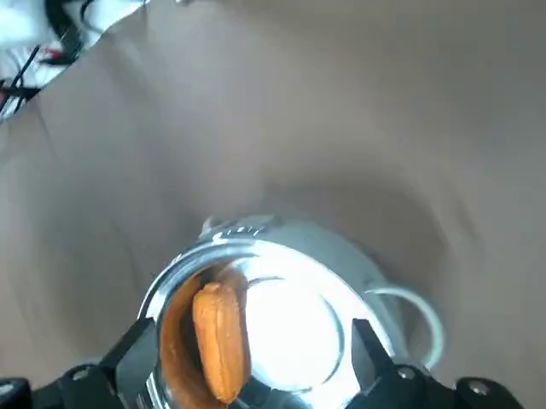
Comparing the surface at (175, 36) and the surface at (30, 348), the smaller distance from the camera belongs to the surface at (175, 36).
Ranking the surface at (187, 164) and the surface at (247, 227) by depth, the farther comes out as the surface at (187, 164).
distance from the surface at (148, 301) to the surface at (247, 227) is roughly 4.7 inches
